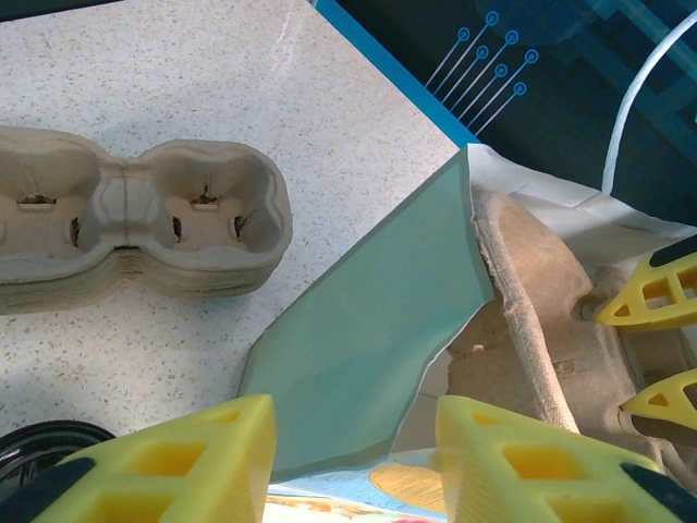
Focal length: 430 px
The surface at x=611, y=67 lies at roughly 51.1 cm from the camera.
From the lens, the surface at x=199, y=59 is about 48.0 cm away.
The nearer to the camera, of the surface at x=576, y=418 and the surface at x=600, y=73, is the surface at x=576, y=418.
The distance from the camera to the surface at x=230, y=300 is 36.5 cm.
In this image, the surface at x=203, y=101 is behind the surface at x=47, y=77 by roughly 6.6 cm.
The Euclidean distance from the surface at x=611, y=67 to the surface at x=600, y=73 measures 1.3 cm.
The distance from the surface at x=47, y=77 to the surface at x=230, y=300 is 27.0 cm.
